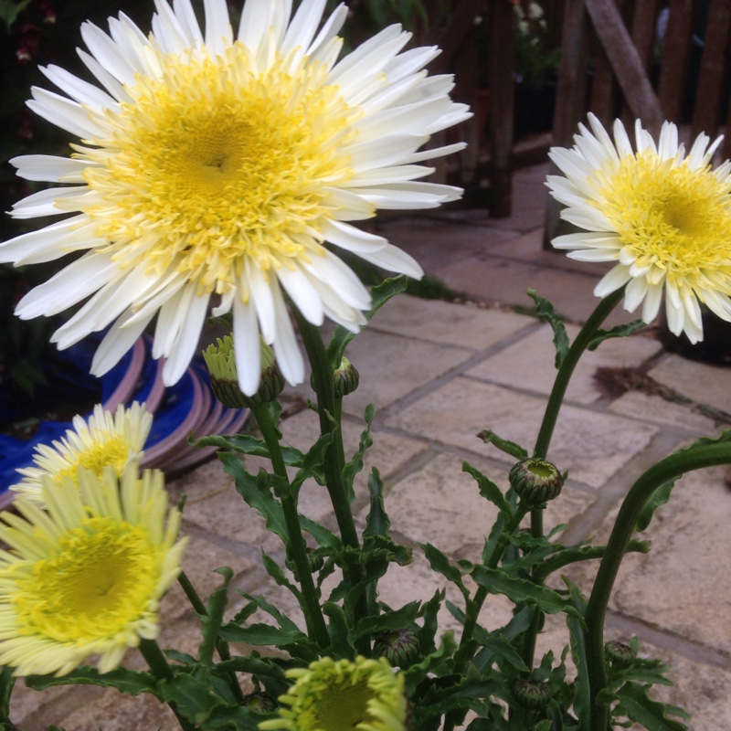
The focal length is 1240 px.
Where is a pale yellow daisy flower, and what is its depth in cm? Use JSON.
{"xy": [89, 449], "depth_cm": 42.3}
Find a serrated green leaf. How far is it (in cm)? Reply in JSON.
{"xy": [99, 679], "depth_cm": 37.1}
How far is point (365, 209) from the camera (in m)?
0.358
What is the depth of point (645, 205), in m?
0.438
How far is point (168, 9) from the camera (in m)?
0.381
